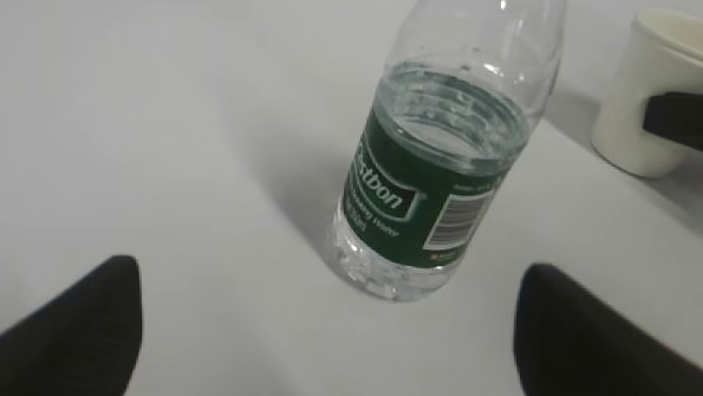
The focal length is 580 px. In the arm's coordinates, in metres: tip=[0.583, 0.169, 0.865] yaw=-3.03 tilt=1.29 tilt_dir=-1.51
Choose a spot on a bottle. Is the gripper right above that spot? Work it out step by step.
Bottle: pixel (449, 141)
Spot straight below the gripper: below the picture
Error right in the picture ≈ 0.044 m
Error up in the picture ≈ 0.082 m
Picture right, in the arm's axes = (cos(yaw), sin(yaw)) = (cos(-3.03), sin(-3.03)) = (-0.994, -0.111)
Picture up, in the arm's axes = (-sin(yaw), cos(yaw)) = (0.111, -0.994)
Move = error right * picture right + error up * picture up = 0.044 * (-0.994, -0.111) + 0.082 * (0.111, -0.994) = (-0.035, -0.086) m
New position = tip + move = (0.583, 0.169) + (-0.035, -0.086) = (0.548, 0.083) m
Distance to move = sqrt((-0.035)^2 + (-0.086)^2) = 0.093 m
Lined up (within 0.02 m)? 0.093 >= 0.02, so no
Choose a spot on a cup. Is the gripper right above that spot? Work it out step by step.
Cup: pixel (627, 105)
Spot straight below the gripper: below the picture
Error right in the picture ≈ 0.187 m
Error up in the picture ≈ 0.207 m
Picture right, in the arm's axes = (cos(yaw), sin(yaw)) = (cos(-3.03), sin(-3.03)) = (-0.994, -0.111)
Picture up, in the arm's axes = (-sin(yaw), cos(yaw)) = (0.111, -0.994)
Move = error right * picture right + error up * picture up = 0.187 * (-0.994, -0.111) + 0.207 * (0.111, -0.994) = (-0.163, -0.227) m
New position = tip + move = (0.583, 0.169) + (-0.163, -0.227) = (0.420, -0.058) m
Distance to move = sqrt((-0.163)^2 + (-0.227)^2) = 0.279 m
Lined up (within 0.02 m)? 0.279 >= 0.02, so no
